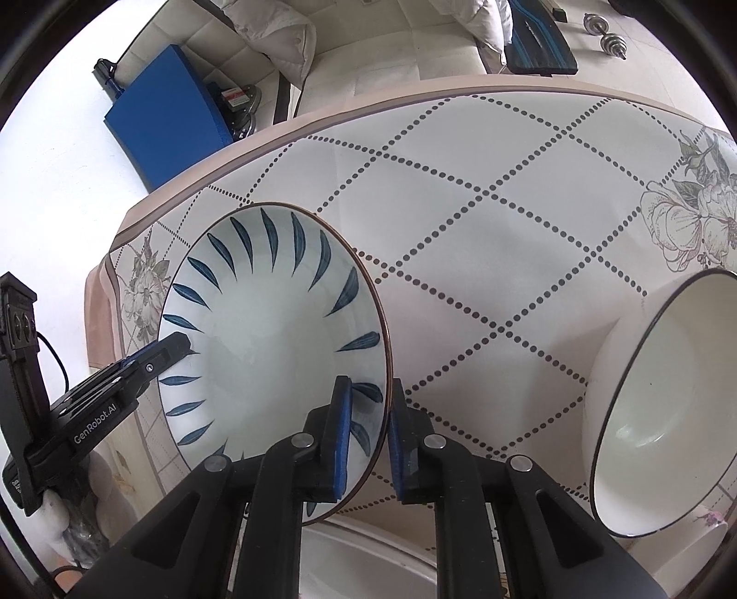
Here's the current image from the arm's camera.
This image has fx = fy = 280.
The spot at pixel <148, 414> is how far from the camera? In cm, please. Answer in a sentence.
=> The spot at pixel <148, 414> has a depth from the camera of 29.5cm.
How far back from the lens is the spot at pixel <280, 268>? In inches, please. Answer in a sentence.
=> The range from the camera to the spot at pixel <280, 268> is 5.8in.
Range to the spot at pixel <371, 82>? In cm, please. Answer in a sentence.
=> Relative to the camera, the spot at pixel <371, 82> sits at a depth of 44.3cm.
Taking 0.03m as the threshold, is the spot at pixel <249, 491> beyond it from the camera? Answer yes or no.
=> Yes.
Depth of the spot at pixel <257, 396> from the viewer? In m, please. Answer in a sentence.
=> Looking through the camera, the spot at pixel <257, 396> is about 0.166m away.
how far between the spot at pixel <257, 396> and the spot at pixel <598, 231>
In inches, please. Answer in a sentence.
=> From the spot at pixel <257, 396> to the spot at pixel <598, 231> it is 8.5in.
